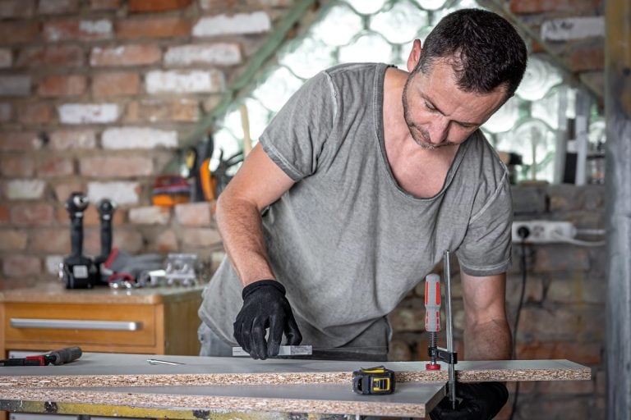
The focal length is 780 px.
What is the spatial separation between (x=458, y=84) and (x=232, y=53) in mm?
1527

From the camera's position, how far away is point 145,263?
8.27ft

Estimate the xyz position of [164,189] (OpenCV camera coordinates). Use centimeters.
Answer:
(-52, -7, 270)

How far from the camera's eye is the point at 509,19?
8.47 ft

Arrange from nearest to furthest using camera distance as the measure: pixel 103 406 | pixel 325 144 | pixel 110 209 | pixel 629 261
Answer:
1. pixel 103 406
2. pixel 325 144
3. pixel 629 261
4. pixel 110 209

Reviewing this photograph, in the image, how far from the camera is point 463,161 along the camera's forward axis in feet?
5.15

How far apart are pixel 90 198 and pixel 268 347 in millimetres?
1776

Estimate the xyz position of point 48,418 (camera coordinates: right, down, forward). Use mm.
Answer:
(-791, 618, 2297)

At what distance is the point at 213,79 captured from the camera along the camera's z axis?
272cm

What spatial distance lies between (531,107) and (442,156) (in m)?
1.17

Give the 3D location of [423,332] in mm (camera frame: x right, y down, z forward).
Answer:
(353, 401, 2537)

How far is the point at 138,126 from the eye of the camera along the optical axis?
2.79 metres

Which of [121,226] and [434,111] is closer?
[434,111]

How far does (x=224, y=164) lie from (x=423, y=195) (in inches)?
47.8

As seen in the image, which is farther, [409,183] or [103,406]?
[409,183]

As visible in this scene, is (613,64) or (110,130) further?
(110,130)

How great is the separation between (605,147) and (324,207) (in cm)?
107

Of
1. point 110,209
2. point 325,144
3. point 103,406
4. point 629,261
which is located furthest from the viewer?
point 110,209

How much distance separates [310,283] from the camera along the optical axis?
1.56 metres

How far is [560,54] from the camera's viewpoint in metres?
2.53

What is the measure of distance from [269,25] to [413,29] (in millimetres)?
498

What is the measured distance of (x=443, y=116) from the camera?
1.37 metres

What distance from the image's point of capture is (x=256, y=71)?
110 inches
